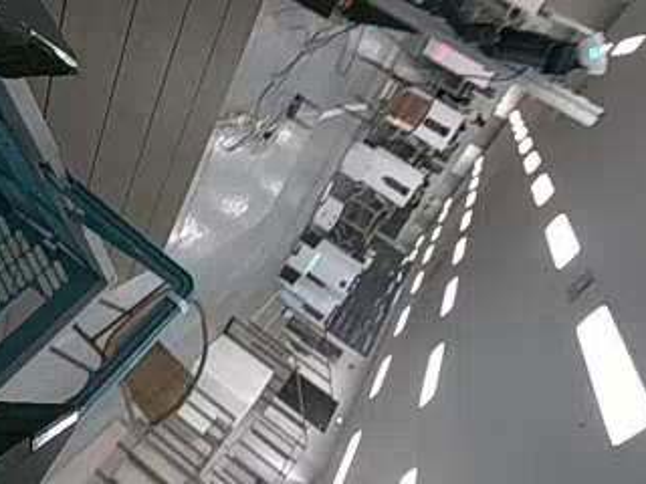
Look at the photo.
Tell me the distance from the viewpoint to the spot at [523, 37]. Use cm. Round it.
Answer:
182 centimeters
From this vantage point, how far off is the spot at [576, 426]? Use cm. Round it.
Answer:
269 centimeters
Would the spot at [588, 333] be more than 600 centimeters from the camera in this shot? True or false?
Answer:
false
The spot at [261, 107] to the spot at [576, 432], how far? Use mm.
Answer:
2731 millimeters
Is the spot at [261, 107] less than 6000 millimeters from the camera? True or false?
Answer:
true
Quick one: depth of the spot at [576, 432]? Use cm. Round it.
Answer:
266 centimeters
